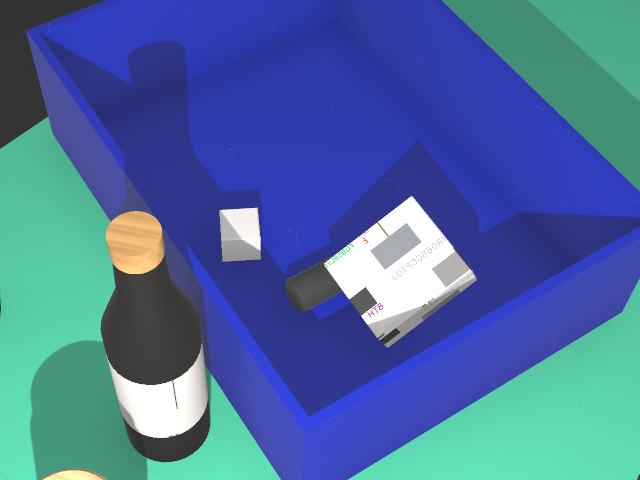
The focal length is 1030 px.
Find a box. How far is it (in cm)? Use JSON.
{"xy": [400, 272], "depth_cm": 74.3}
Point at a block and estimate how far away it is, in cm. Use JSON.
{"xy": [240, 234], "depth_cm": 80.0}
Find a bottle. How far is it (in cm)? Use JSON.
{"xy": [154, 345], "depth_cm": 60.3}
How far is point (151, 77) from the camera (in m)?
0.905
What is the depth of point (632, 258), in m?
0.728
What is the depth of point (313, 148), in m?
0.894
